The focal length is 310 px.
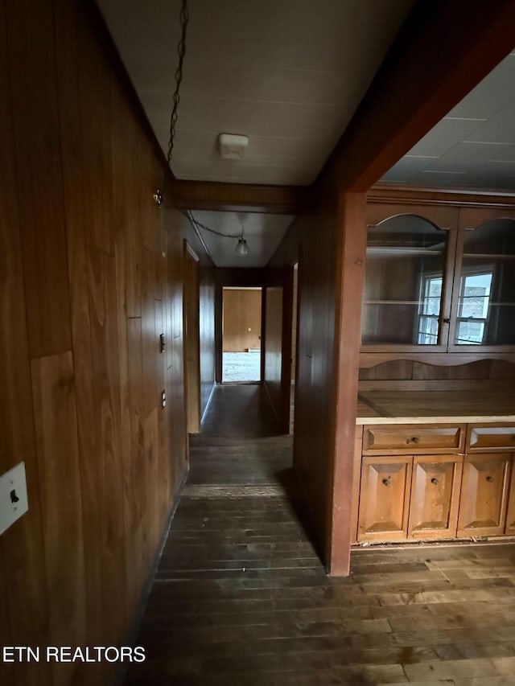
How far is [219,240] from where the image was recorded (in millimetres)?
3688

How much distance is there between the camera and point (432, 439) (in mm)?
1875

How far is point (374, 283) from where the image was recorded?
2.06 m

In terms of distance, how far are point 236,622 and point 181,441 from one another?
1331 mm

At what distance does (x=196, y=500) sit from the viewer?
2379 mm

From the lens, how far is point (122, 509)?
1.25 m

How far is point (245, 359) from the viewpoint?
8.60 meters

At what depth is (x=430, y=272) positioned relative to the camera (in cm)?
201

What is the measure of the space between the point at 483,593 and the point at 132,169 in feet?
9.03

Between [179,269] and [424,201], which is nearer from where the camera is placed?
[424,201]

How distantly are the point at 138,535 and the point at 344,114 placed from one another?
2129mm

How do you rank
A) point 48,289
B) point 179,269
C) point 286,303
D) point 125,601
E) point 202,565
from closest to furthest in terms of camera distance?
point 48,289 < point 125,601 < point 202,565 < point 179,269 < point 286,303

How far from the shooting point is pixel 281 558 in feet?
6.07

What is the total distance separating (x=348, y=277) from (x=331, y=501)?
1243 mm

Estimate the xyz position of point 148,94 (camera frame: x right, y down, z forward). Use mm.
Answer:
(-438, -998, 1229)

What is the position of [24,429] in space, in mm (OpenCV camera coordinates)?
(-515, 192, 677)

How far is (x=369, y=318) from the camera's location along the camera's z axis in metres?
2.03

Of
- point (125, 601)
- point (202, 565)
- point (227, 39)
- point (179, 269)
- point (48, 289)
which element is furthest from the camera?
point (179, 269)

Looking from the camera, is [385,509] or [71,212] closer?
[71,212]

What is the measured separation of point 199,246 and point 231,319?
5774 mm

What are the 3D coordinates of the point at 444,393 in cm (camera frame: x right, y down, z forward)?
(139, 38, 228)

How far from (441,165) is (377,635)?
245 cm

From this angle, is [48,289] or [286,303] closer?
[48,289]
